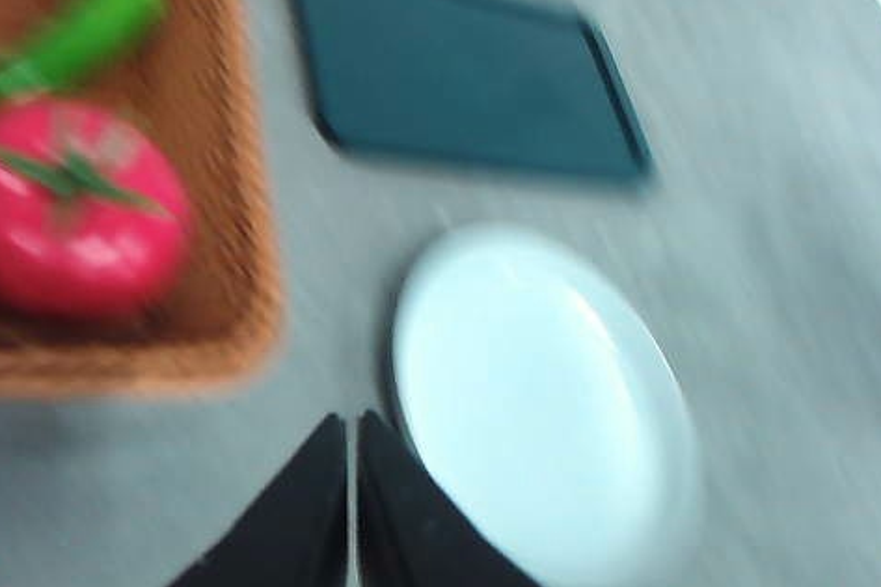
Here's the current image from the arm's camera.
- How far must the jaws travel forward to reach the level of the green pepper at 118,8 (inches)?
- 10.6 inches
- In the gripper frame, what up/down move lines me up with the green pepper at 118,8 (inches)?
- 1.4 inches up
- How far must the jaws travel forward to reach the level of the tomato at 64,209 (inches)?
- 6.0 inches
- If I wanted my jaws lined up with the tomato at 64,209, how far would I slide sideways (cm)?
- 9.3 centimeters left
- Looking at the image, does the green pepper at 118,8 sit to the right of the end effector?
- No
